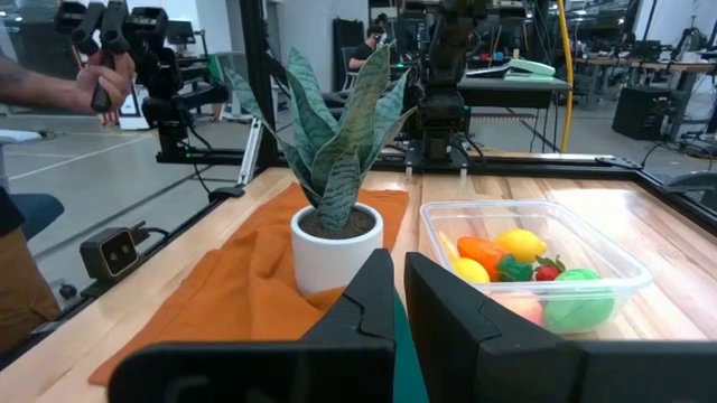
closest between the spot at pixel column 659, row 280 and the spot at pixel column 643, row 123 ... spot at pixel column 659, row 280
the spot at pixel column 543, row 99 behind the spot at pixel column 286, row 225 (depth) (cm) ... 42.9
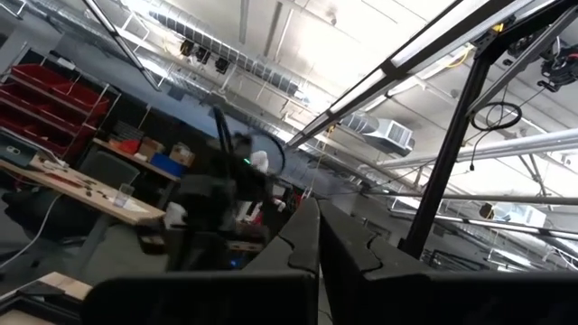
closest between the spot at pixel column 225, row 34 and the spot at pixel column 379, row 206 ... spot at pixel column 225, row 34
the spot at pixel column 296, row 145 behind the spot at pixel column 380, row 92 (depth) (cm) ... 263.5
